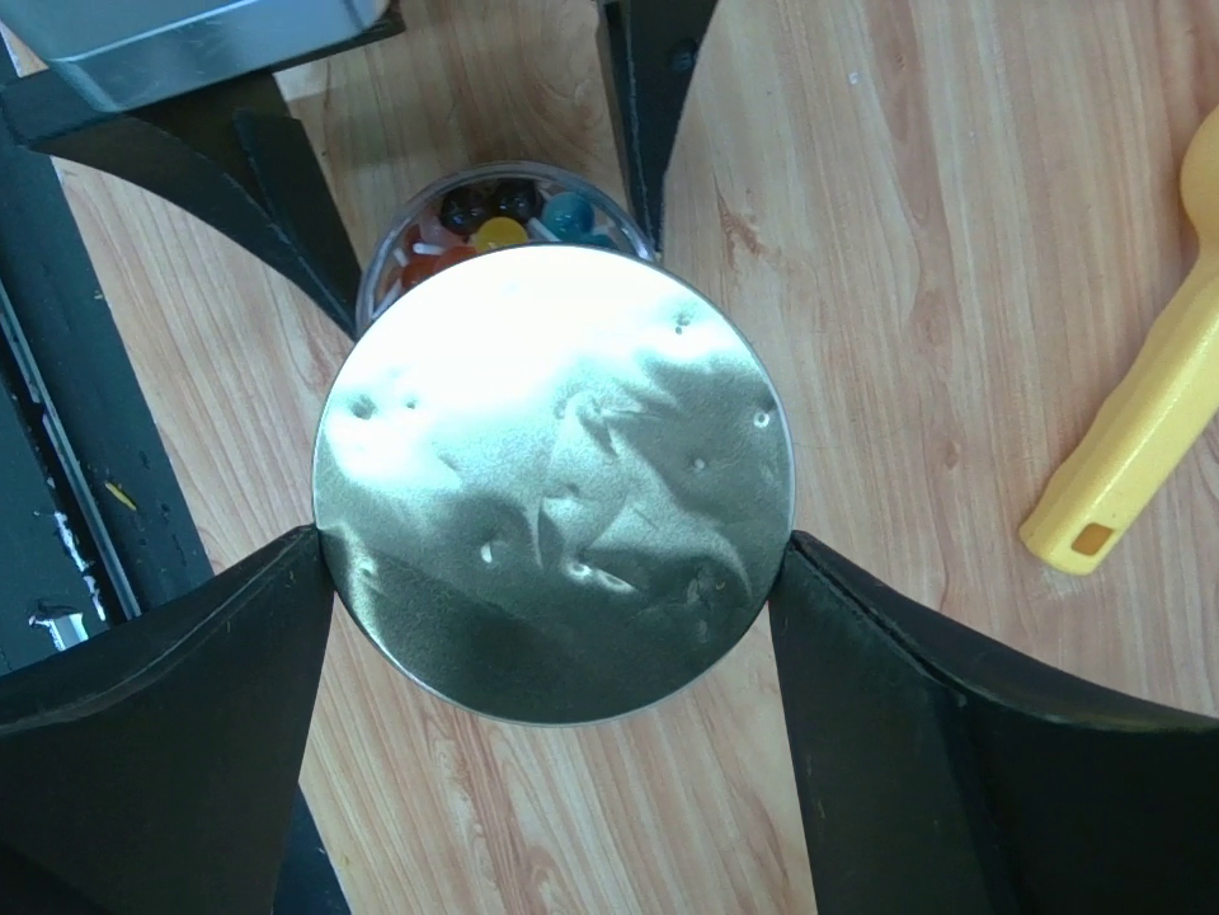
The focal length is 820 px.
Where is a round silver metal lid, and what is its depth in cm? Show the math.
Pixel: (555, 487)
Opposite edges: (486, 254), (622, 715)
Size in the image = √((622 - 486)² + (715 - 254)²) = 481 px
Real size ≈ 8.0 cm
Depth = focal length · real size / size in the image = 820 · 8.0 / 481 = 13.6 cm
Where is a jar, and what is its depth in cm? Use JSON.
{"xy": [507, 207], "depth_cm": 20.2}
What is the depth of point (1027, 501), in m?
0.298
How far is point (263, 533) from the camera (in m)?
0.281
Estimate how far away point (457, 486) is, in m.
0.134
